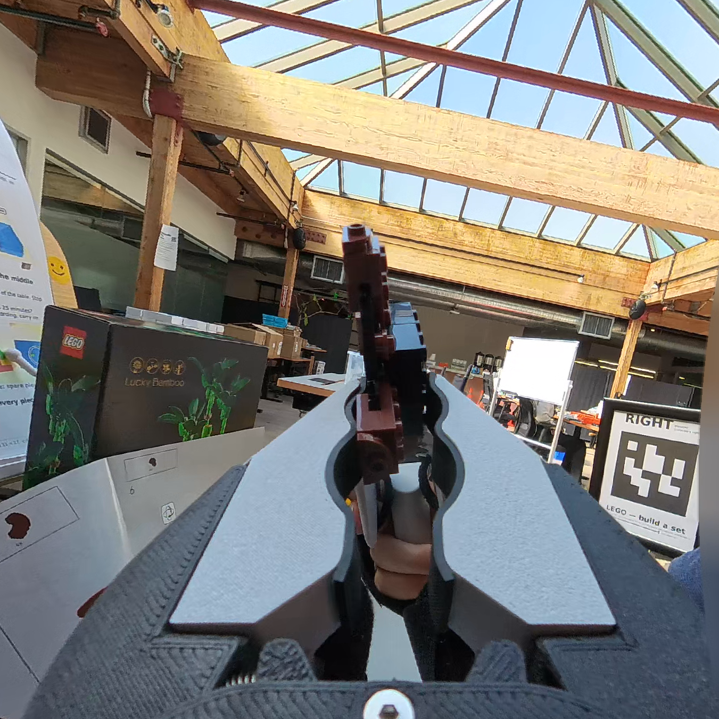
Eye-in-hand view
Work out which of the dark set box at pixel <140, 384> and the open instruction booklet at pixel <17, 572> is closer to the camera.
open instruction booklet
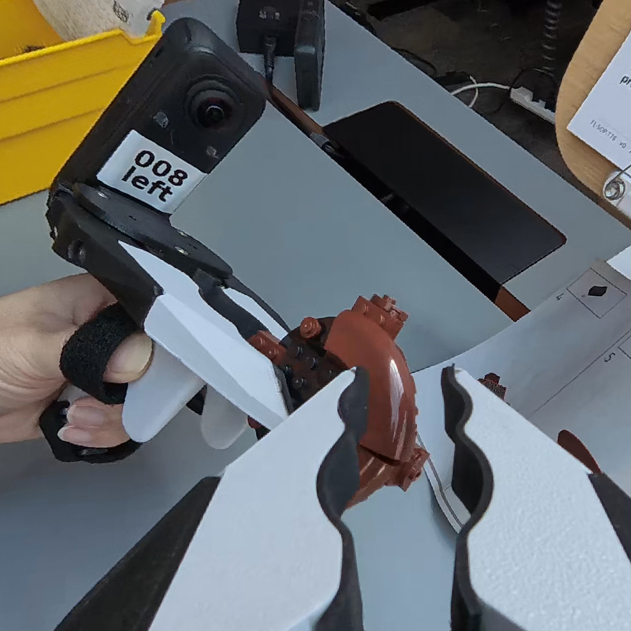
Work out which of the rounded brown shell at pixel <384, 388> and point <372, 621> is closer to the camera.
rounded brown shell at pixel <384, 388>
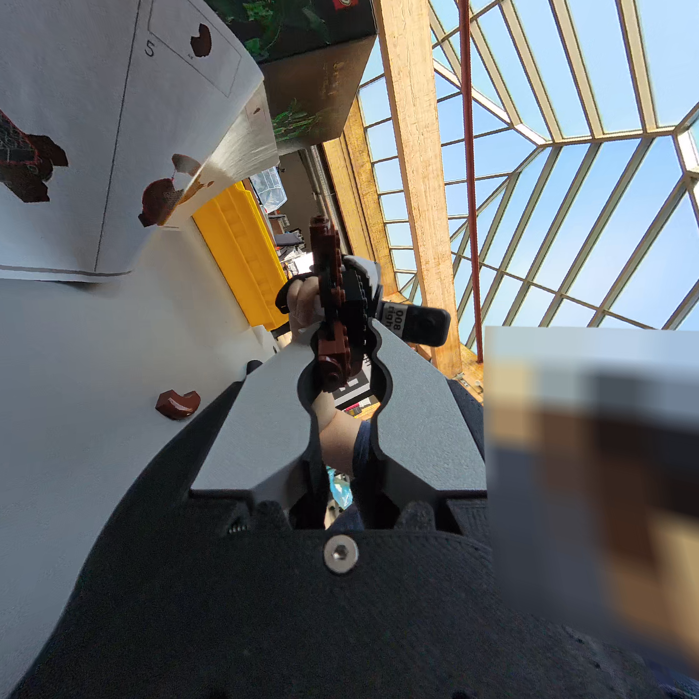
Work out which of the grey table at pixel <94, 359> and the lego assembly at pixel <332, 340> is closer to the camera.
lego assembly
